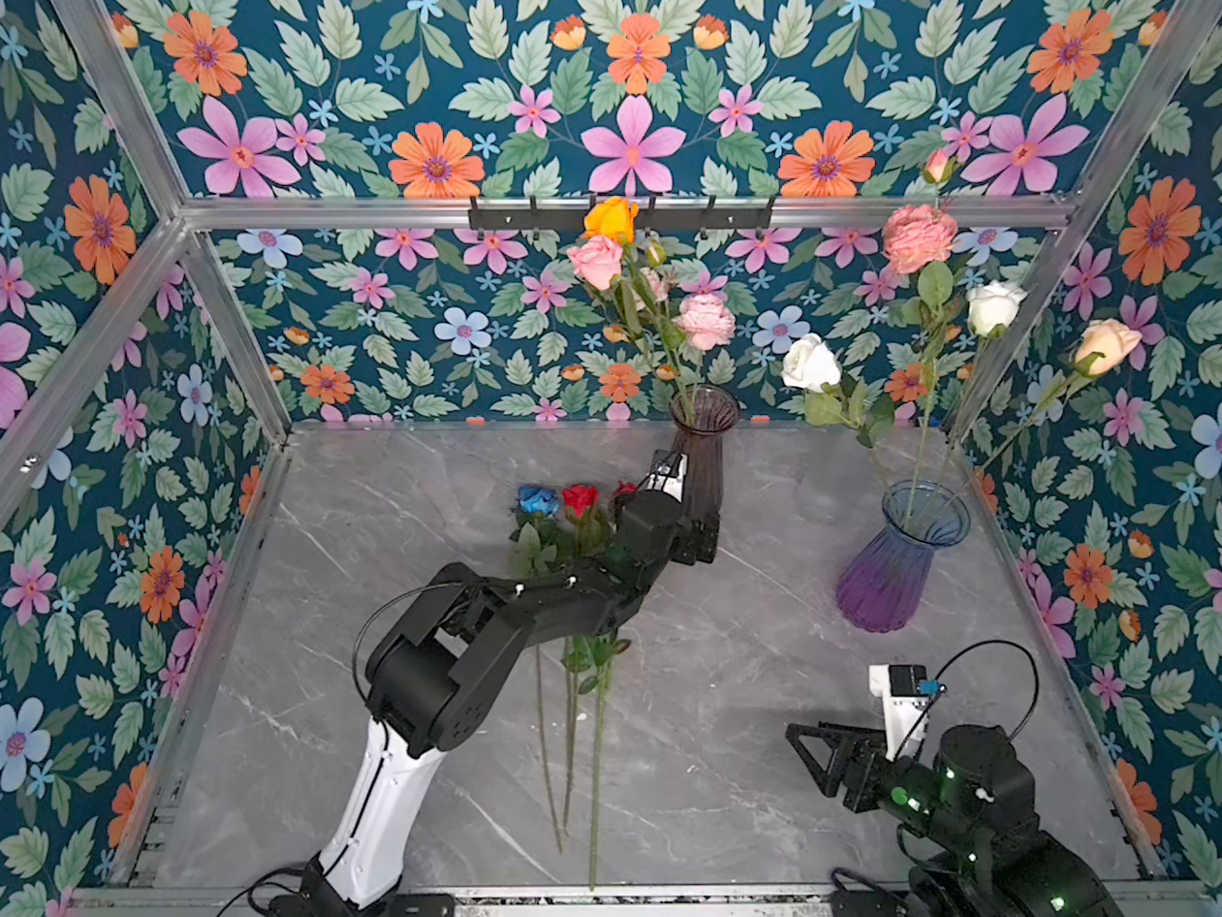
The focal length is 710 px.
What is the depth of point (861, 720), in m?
0.904
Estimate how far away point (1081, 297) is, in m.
0.969
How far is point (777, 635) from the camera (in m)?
0.976
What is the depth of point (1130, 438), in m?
0.881
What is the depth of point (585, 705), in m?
0.914
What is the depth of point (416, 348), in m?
1.143
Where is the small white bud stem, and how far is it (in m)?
(993, 305), 0.747 m
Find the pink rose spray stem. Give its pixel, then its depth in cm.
(600, 264), 80.4 cm
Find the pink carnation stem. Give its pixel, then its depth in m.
(923, 243), 0.758 m
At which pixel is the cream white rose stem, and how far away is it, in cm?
(1105, 342), 71.8 cm
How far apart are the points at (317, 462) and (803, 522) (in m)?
0.794
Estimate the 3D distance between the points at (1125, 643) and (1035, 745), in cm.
17.6
